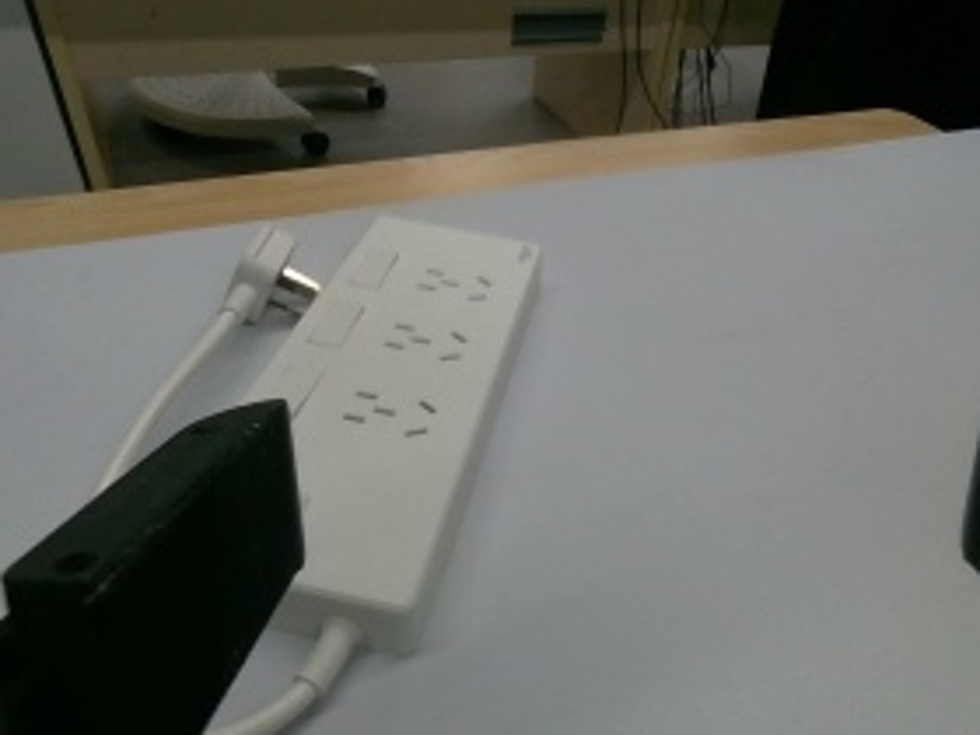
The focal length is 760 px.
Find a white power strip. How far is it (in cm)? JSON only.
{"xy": [386, 372], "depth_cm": 29.4}
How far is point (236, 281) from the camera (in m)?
0.328
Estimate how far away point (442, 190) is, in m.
0.507
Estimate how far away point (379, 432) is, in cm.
27.1
